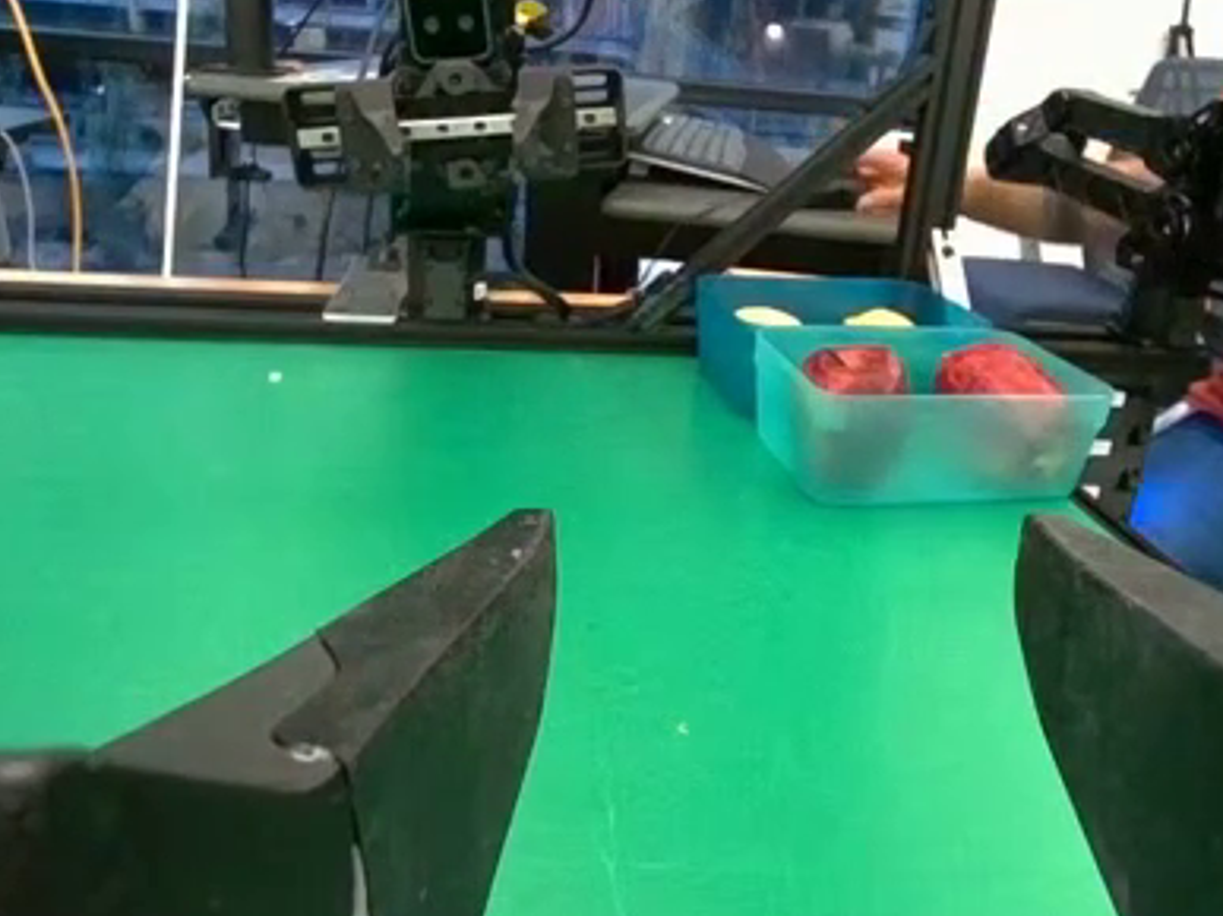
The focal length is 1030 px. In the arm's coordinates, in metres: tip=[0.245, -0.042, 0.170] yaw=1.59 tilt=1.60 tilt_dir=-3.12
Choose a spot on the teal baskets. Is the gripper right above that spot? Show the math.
Teal baskets: pixel (895, 402)
Going straight down, the gripper lands: below the image
Offset right in the image ≈ 0.106 m
Offset up in the image ≈ 0.406 m
Image right, in the arm's axes = (cos(yaw), sin(yaw)) = (cos(1.59), sin(1.59)) = (-0.019, 1.000)
Image up, in the arm's axes = (-sin(yaw), cos(yaw)) = (-1.000, -0.019)
Move = offset right * image right + offset up * image up = 0.106 * (-0.019, 1.000) + 0.406 * (-1.000, -0.019) = (-0.408, 0.098) m
New position = tip + move = (0.245, -0.042) + (-0.408, 0.098) = (-0.163, 0.056) m
Length of the move = sqrt((-0.408)^2 + 0.098^2) = 0.420 m
Lined up (within 0.02 m)? 0.420 >= 0.02, so no
